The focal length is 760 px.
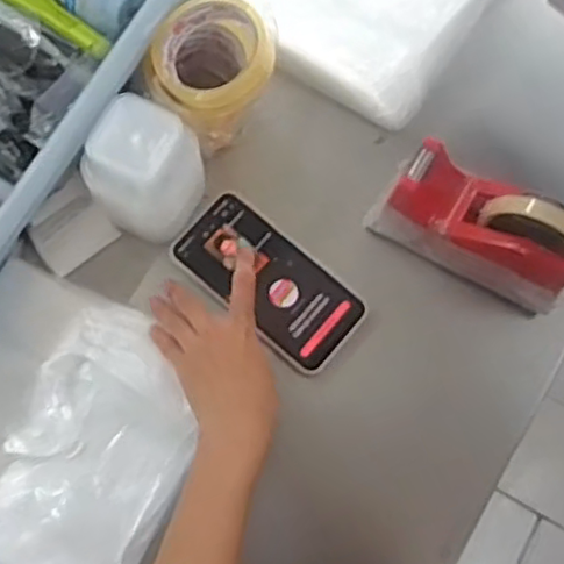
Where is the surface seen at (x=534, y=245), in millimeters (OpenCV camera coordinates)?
(189, -28, 583)

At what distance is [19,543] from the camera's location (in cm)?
54.4

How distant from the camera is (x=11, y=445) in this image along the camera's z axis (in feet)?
1.921

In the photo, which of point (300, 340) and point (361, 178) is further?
point (361, 178)

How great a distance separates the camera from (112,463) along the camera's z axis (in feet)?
1.934

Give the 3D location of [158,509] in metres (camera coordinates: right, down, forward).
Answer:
(-0.094, 0.171, 0.575)

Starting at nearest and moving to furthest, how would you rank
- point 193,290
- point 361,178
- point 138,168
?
point 138,168
point 193,290
point 361,178

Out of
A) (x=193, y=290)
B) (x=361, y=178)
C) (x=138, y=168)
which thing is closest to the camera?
(x=138, y=168)

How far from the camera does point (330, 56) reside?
0.676 meters

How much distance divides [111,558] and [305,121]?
0.398 m

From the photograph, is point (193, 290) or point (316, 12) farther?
point (316, 12)

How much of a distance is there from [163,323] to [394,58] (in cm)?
30.9

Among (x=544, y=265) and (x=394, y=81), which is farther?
(x=394, y=81)

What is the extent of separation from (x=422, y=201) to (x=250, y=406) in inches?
8.27

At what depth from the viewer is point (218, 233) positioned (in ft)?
2.115

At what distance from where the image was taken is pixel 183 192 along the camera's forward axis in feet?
1.971

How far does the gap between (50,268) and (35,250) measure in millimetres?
19

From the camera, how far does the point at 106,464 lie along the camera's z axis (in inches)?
23.14

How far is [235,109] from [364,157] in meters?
0.142

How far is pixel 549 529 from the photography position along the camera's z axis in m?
1.449

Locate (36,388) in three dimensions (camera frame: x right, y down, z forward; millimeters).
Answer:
(-194, 84, 593)

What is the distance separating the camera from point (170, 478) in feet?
1.914

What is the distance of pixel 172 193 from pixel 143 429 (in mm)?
188
